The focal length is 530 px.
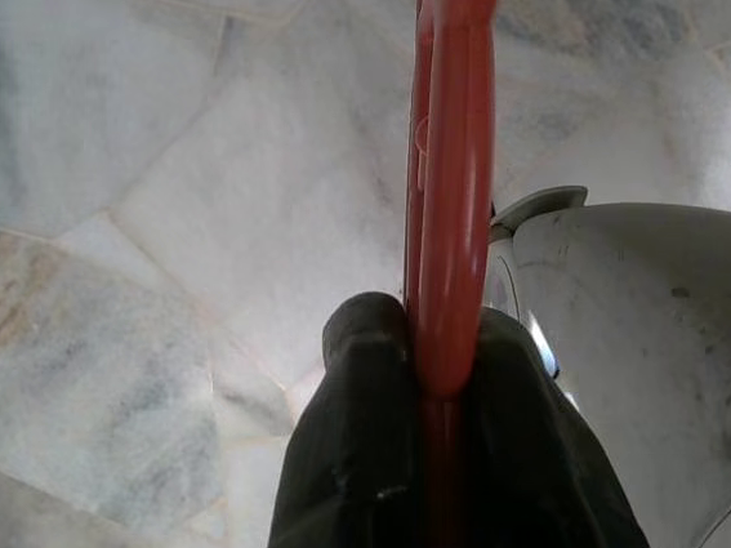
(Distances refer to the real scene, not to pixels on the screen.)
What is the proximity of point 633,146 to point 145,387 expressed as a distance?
68.6 centimetres

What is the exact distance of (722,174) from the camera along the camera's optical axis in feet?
1.94

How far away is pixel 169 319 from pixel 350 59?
0.40 metres

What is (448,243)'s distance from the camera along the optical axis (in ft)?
0.20

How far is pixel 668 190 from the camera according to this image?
0.60 meters

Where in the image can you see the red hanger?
(451, 192)

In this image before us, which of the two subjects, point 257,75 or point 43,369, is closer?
point 257,75

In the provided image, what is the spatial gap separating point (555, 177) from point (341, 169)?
25.3 centimetres

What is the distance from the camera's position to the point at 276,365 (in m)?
0.69

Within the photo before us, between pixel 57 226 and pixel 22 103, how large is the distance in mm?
158

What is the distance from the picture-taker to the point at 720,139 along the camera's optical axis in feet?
1.93

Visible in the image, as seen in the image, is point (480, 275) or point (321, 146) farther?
point (321, 146)

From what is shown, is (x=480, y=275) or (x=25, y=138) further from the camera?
(x=25, y=138)

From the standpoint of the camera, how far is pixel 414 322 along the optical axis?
0.229 ft

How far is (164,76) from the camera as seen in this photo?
641 millimetres

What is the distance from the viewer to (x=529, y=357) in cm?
6.9

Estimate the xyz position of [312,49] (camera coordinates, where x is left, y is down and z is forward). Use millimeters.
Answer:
(62, -265, 616)

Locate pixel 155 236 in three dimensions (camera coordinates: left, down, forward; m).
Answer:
(0.268, -0.047, 0.674)
